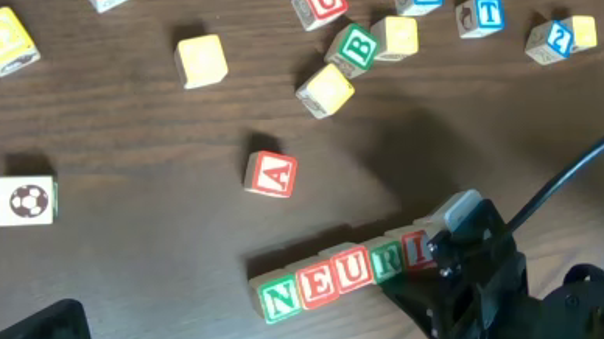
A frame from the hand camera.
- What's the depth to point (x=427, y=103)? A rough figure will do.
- About 0.46 m from the camera.
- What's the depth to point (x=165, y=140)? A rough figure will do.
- About 0.39 m from the camera.
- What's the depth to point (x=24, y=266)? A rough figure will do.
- About 0.35 m from the camera.
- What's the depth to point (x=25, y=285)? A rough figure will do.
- About 0.35 m from the camera.
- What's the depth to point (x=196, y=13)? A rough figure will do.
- About 0.40 m from the camera.
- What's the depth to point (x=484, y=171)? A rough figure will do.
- About 0.48 m from the camera.
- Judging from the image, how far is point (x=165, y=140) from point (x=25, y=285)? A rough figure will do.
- About 0.14 m.
